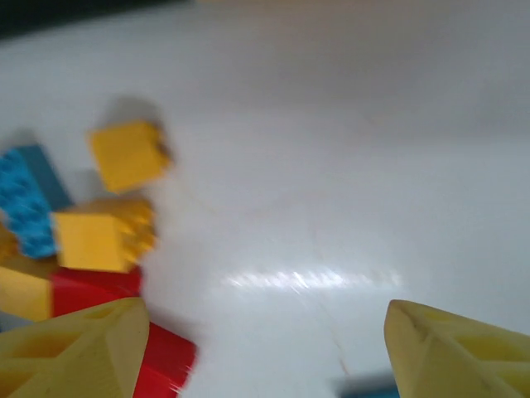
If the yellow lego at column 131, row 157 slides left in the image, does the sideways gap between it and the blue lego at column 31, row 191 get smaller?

yes

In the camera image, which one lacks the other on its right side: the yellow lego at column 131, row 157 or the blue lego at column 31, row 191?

the yellow lego

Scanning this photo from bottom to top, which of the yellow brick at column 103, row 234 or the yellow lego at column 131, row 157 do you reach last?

the yellow lego

